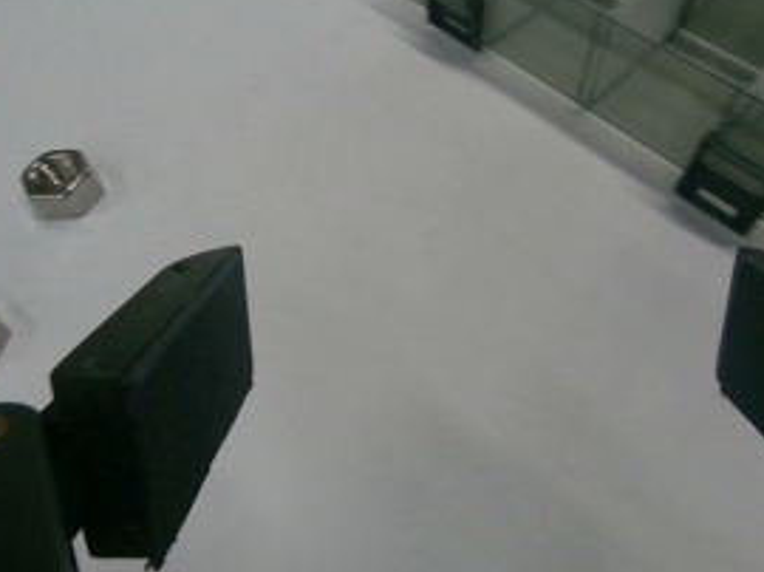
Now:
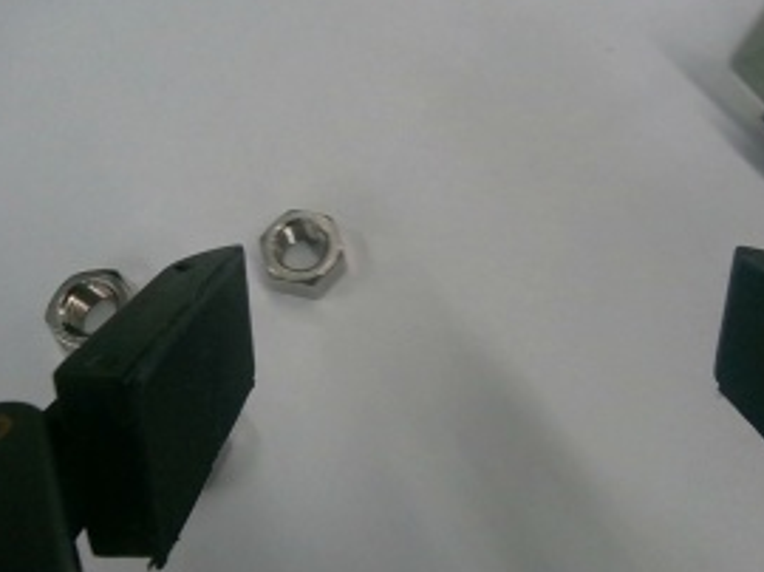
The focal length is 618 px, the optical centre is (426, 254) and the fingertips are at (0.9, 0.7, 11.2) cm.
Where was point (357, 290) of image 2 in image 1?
[114, 203]
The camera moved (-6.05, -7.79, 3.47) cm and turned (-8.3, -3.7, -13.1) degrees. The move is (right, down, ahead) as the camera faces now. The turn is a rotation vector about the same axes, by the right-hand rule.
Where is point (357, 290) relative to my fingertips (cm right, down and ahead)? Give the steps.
Same point in image 1: (114, 203)
Lens distortion: small
Corrected for the turn = (114, 203) rotated by (8.3, 3.7, 13.1) degrees = (183, 49)
Parallax in y = 49 - 290 = -241 px
Pixels from centre = 49 - 254 = -205 px
Depth = (focal length × move down - pixels from centre × move ahead) / parallax = (618 × (-7.79) - (-205) × 3.47) / (-241) = (-4814.22 - (-711.35)) / (-241) = -4102.87 / (-241) = 17.0 cm
Right of the camera = (x - centre x) × depth / focal length = (357 - 426) × 17.0 / 618 = -1.9 cm
Down from the camera = (y - centre y) × depth / focal length = (290 - 254) × 17.0 / 618 = 1.0 cm
Offset = (right, down, depth) - fingertips = (-1.9, 1.0, 17.0) - (0.9, 0.7, 11.2) = (-2.8, 0.3, 5.8) cm
Between the fingers? no
